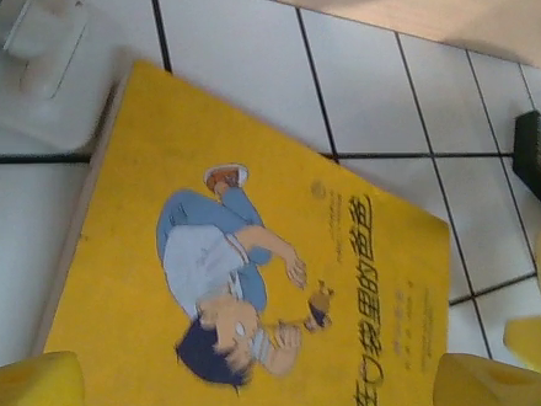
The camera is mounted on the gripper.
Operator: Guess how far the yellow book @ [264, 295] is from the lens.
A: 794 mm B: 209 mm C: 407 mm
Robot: B: 209 mm
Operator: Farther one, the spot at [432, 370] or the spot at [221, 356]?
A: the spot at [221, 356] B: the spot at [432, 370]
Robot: B: the spot at [432, 370]
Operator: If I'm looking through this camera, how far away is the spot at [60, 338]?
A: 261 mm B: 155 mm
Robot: B: 155 mm
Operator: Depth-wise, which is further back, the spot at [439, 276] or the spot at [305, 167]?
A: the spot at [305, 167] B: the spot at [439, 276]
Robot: B: the spot at [439, 276]
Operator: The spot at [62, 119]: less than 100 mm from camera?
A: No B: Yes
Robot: A: No
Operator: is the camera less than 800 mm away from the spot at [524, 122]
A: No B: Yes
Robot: B: Yes
